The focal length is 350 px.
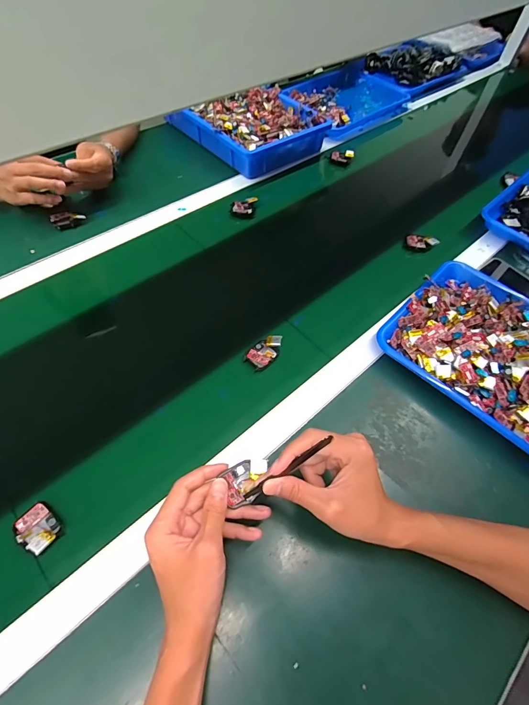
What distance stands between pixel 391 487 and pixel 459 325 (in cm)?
24.6

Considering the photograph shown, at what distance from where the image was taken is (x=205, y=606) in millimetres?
286

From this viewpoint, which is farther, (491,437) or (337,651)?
(491,437)

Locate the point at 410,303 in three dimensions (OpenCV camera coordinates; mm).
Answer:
(215, -72, 523)

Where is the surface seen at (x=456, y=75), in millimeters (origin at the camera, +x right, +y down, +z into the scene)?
(596, -861, 1101)

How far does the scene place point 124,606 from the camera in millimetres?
334

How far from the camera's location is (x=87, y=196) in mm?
687

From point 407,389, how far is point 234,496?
10.81 inches

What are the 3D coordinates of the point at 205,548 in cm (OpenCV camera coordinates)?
(-5.0, 16.6, 29.9)

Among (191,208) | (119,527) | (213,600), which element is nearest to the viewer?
(213,600)

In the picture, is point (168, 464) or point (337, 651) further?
point (168, 464)

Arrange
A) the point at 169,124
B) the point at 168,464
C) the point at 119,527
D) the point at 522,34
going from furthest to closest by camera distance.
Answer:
the point at 522,34, the point at 169,124, the point at 168,464, the point at 119,527

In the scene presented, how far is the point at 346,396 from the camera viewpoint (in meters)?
0.467

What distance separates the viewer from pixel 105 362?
0.899 m

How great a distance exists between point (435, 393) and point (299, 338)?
19.9cm

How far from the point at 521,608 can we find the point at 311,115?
0.908 metres

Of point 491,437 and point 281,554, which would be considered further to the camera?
point 491,437

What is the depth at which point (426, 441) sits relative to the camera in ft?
1.458

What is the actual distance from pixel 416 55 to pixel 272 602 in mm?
1415

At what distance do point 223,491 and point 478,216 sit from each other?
0.670 m

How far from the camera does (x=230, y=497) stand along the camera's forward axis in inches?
13.61

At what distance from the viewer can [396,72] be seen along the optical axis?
1054 millimetres

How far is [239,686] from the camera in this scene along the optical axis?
1.012ft
